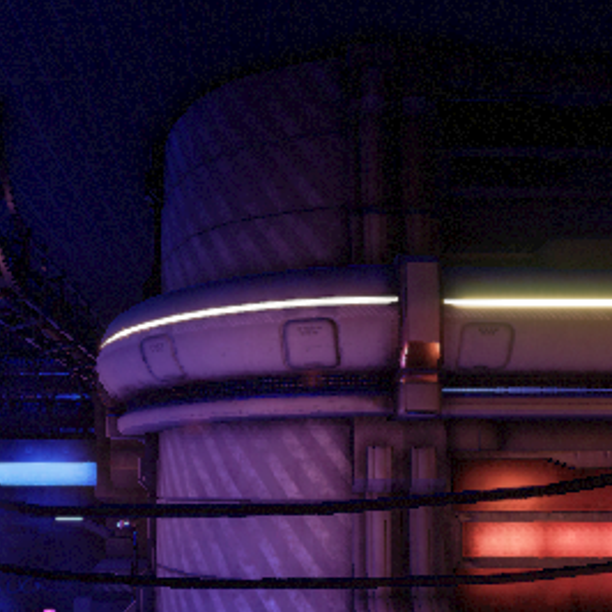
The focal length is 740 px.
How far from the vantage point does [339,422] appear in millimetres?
8912

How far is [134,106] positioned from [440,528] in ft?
25.4

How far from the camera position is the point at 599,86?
1035cm

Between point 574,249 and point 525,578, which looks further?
point 574,249

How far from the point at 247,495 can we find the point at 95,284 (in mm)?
13641

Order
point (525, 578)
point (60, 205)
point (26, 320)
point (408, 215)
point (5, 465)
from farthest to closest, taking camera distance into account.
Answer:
point (5, 465) → point (60, 205) → point (26, 320) → point (408, 215) → point (525, 578)

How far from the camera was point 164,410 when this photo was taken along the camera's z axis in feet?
30.6

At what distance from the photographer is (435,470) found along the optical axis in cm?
848

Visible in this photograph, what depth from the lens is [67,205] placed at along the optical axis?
50.8 ft

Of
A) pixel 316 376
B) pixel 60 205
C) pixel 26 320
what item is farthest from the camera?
pixel 60 205

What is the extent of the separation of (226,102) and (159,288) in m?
3.07

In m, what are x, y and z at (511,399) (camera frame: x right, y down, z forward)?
(2.32, 1.10, 8.45)

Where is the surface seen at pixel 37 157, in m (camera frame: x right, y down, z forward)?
(-4.81, -2.57, 13.29)

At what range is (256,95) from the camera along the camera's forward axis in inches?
406

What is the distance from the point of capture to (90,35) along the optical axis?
32.6 ft

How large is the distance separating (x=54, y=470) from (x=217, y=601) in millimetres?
22987

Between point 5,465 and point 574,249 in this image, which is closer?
point 574,249

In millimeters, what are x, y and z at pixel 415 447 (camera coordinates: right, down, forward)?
(1257, 1688, 8541)

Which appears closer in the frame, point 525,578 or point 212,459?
point 525,578

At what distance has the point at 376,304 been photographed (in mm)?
8228

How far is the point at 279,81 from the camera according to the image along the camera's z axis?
33.5 feet

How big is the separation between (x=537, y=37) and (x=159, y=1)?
192 inches

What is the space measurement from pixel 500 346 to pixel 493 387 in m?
0.55
